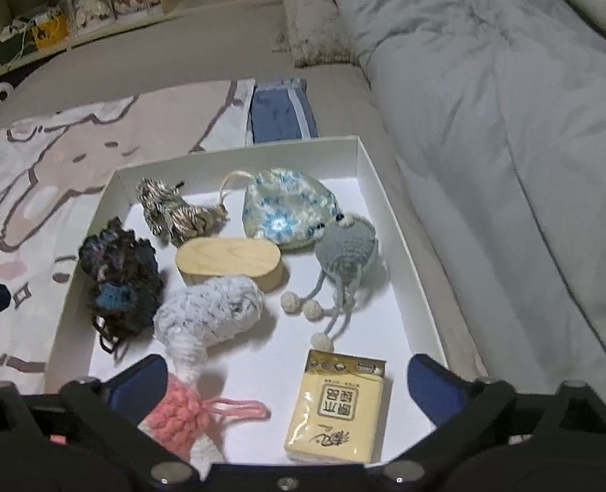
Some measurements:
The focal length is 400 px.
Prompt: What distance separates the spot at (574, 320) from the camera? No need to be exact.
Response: Approx. 22 centimeters

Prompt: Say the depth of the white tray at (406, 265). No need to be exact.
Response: Approx. 29 centimeters

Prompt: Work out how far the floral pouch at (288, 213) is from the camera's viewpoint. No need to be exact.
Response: Approx. 35 centimeters

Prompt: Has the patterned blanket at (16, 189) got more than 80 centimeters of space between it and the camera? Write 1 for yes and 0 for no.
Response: 0

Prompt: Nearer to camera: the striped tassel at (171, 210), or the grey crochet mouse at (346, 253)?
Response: The grey crochet mouse

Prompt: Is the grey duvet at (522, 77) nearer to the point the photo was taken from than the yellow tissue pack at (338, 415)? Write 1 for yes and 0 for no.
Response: 0

